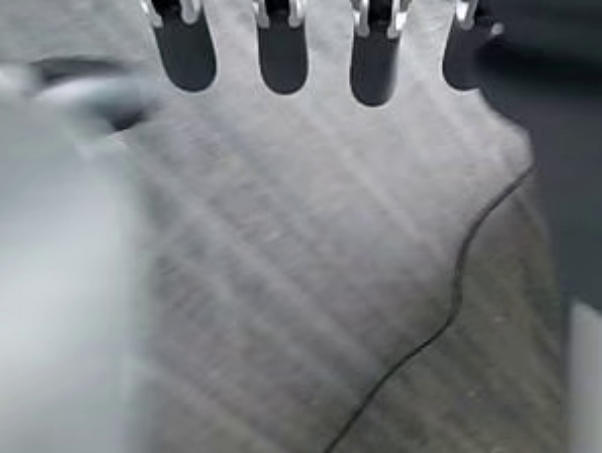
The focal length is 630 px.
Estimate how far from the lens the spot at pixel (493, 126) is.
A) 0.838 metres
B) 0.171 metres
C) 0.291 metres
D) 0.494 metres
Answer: A
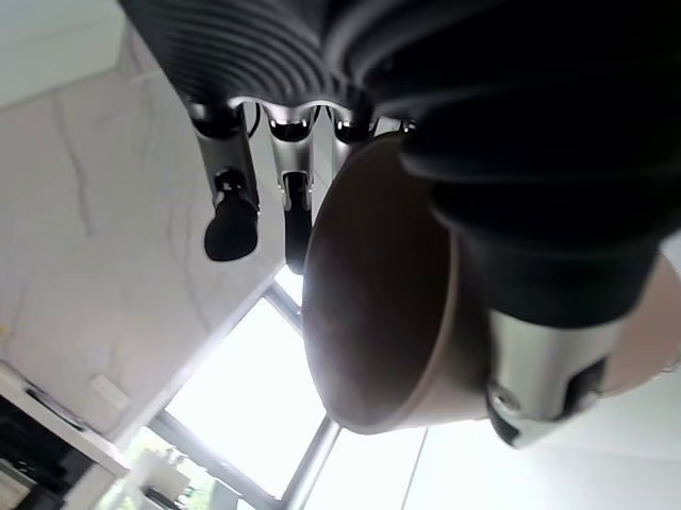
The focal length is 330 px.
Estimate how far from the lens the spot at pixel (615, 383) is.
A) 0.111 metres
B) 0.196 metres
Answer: A
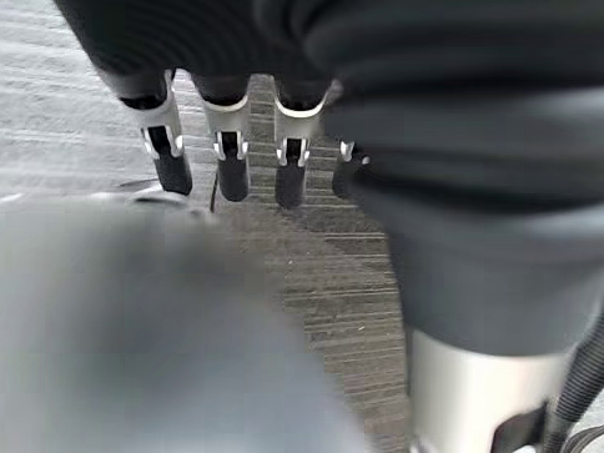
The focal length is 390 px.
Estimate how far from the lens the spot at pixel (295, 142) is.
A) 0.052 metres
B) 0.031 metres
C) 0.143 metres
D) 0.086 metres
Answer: C
